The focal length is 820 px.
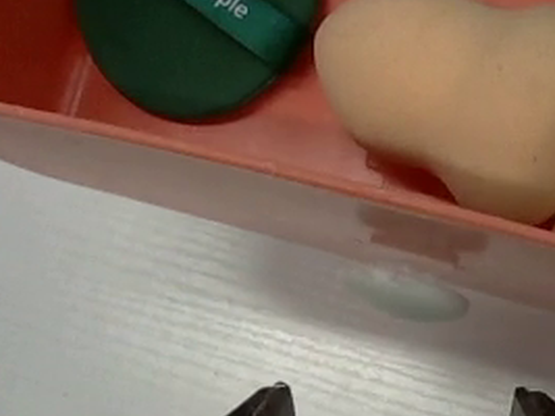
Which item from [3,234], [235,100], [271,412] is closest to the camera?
[271,412]

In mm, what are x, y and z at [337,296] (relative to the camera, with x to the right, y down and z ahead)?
(18, 26, 235)

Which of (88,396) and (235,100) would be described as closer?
(235,100)

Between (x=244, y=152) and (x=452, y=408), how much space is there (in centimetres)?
9.5

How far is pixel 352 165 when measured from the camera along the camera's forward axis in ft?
0.55

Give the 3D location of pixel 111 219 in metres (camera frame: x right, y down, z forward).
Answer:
(-0.050, 0.004, 0.261)

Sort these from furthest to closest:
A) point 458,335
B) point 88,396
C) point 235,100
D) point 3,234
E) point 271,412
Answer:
point 3,234
point 88,396
point 458,335
point 235,100
point 271,412

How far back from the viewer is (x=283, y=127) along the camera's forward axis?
6.88 inches

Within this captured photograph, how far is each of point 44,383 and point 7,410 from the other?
0.01 m

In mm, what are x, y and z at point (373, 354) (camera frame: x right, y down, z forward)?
(27, 41, 228)

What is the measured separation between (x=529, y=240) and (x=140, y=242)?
0.582ft

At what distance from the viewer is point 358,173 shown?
0.17m

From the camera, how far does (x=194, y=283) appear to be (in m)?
0.25

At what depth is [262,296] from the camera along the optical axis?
0.24 meters

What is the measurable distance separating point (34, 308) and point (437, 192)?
0.490 feet

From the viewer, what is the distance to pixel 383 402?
22.4 cm

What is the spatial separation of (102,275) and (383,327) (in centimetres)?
8.7

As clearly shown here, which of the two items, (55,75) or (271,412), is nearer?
(271,412)

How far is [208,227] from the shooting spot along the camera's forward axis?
0.824 feet

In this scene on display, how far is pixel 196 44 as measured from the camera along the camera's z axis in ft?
0.58

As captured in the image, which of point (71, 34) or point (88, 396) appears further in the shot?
point (88, 396)

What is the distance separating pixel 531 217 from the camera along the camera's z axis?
0.446 feet

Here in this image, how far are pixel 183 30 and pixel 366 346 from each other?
102 mm
